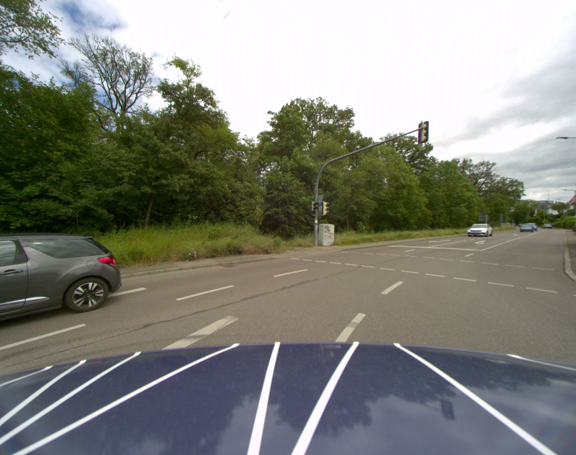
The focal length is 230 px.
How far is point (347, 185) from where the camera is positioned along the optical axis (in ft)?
86.4

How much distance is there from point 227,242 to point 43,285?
7.59m

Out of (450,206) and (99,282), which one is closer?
(99,282)

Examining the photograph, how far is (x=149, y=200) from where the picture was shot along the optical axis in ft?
39.6

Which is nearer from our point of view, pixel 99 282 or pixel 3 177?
pixel 99 282

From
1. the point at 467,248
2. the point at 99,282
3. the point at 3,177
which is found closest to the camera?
the point at 99,282

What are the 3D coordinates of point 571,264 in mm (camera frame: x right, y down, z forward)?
(11160, 1444, 9702)

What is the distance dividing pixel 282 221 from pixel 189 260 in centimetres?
1085

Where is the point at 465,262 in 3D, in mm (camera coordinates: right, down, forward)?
(7840, 1539, 10705)

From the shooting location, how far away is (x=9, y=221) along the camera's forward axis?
28.2ft

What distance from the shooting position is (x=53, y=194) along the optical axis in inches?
345

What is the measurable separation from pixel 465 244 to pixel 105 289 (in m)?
22.6

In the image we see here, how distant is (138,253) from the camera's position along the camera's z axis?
8209mm

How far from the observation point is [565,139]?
21406mm

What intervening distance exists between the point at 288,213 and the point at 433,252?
10.6 meters

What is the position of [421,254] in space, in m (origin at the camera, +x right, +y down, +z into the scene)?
(7.16, 1.46, 12.94)

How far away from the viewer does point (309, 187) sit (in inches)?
916

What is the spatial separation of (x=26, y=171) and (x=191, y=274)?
8.26 m

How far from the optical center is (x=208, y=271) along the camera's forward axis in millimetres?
8594

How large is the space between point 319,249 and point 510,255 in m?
9.93

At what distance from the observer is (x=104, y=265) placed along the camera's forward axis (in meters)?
4.33

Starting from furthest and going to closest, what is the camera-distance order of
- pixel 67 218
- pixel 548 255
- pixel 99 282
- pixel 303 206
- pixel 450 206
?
pixel 450 206
pixel 303 206
pixel 548 255
pixel 67 218
pixel 99 282

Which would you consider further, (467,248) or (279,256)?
(467,248)
